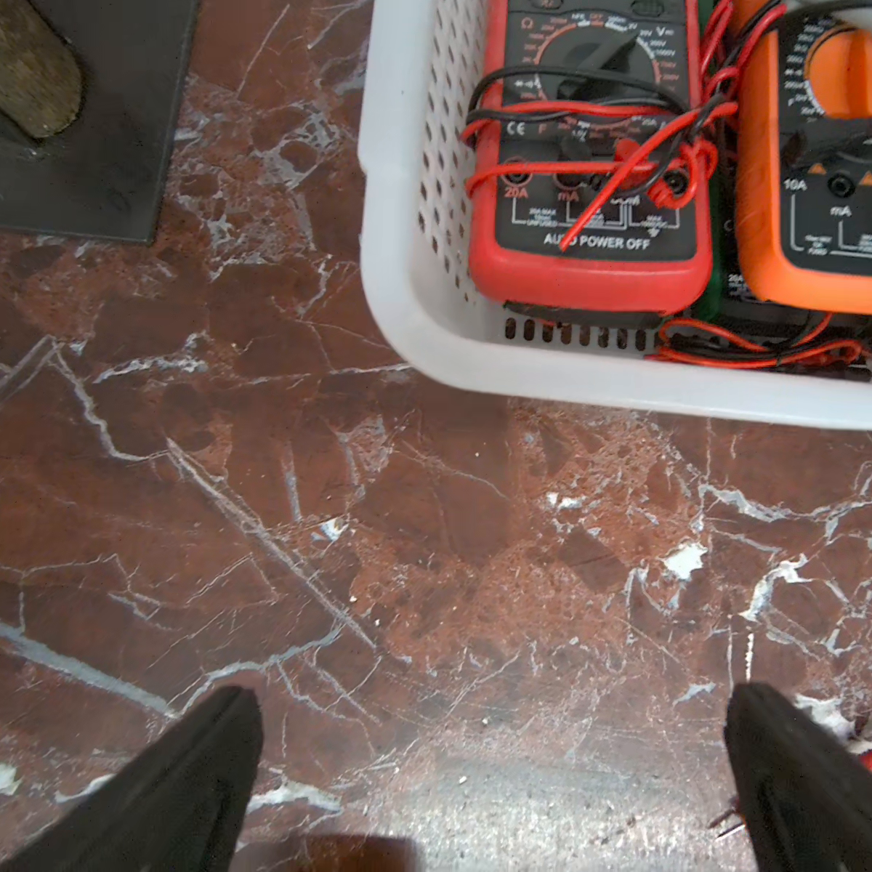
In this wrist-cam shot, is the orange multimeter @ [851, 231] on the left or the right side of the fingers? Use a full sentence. In the photo, the orange multimeter @ [851, 231] is found to the right of the gripper.
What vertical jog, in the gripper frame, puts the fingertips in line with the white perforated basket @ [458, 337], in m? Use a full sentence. For the arm to point straight at the white perforated basket @ [458, 337], its up/down shift in the tool frame is 0.047 m up.
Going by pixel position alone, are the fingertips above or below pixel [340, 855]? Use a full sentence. In the image, the fingertips are above pixel [340, 855].
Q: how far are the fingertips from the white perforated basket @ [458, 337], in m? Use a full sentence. The distance separating the white perforated basket @ [458, 337] from the fingertips is 0.091 m.
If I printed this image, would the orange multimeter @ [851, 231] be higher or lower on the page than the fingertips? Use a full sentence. In the image, the orange multimeter @ [851, 231] appears higher than the fingertips.
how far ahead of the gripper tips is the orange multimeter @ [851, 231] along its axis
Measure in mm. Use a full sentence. The remaining forward travel before the fingers are even with the orange multimeter @ [851, 231] is 127 mm.
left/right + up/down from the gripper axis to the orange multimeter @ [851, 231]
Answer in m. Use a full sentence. In the gripper's frame, pointing the fingers straight at the orange multimeter @ [851, 231] calls for a shift of 0.131 m right and 0.069 m up.
